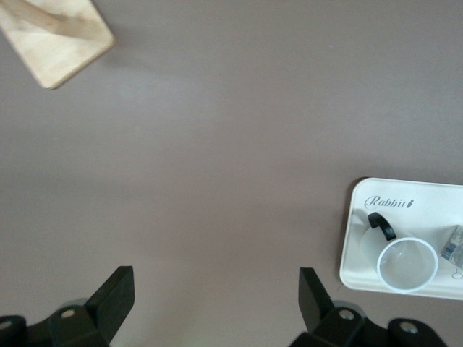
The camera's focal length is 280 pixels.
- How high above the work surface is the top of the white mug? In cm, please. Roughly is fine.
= 9
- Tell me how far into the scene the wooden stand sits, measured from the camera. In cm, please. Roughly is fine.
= 49
